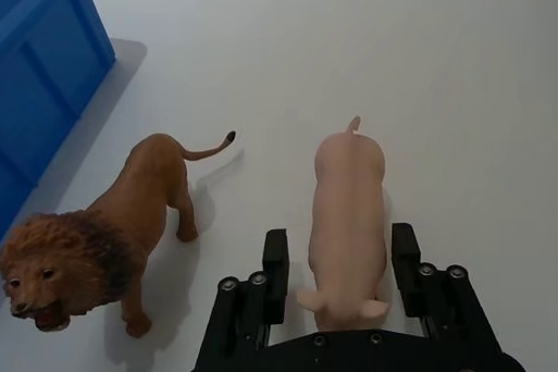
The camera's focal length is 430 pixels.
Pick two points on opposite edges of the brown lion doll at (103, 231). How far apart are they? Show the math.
Real span ≈ 7.8 cm
Edge pixels: (53, 331), (154, 134)
Span in the image = sqrt((154 - 53)^2 + (331 - 134)^2) = 221 px
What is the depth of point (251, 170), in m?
0.22
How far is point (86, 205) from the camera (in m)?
0.21
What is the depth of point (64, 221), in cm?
12.8
